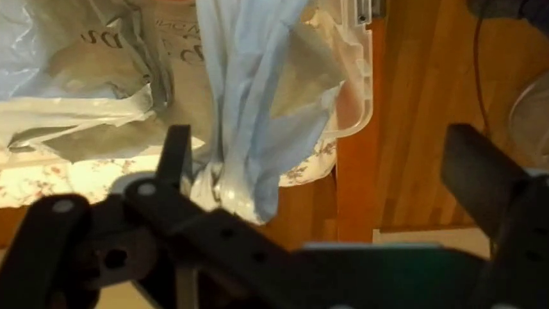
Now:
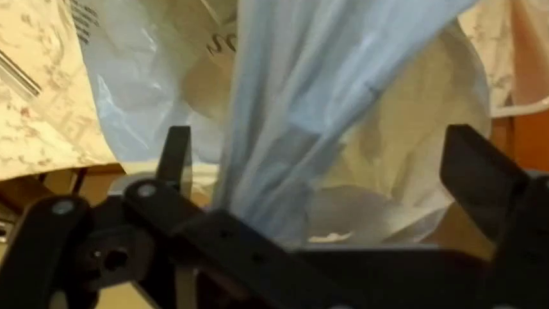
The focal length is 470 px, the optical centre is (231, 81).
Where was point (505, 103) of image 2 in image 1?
[323, 128]
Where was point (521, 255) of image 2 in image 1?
on the gripper
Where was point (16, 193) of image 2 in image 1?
out of view
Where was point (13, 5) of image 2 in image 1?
out of view
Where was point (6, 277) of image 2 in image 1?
on the gripper
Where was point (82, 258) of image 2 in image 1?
on the gripper
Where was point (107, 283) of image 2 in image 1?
on the gripper
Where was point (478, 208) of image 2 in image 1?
on the gripper
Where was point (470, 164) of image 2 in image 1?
on the gripper
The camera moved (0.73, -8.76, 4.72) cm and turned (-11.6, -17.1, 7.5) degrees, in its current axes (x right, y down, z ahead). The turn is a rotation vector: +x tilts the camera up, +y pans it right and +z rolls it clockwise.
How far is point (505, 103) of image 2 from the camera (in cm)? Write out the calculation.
Match in image 1: (323, 128)
Lens distortion: small
With the camera's turn undone = (323, 128) rotated by (11.6, 17.1, -7.5) degrees = (483, 8)
Disparity in y = 8 − 103 = -95 px
Pixels from centre = 8 − 81 = -73 px
Depth = (focal length × move down − pixels from centre × move ahead) ÷ disparity = (470 × (-8.76) − (-73) × 4.72) ÷ (-95) = (-4117.2 − (-344.56)) ÷ (-95) = -3772.64 ÷ (-95) = 39.7 cm
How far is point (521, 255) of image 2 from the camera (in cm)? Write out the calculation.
Match in image 1: it moves with the camera, so can't triangulate
Estimated depth ≈ 8.4 cm
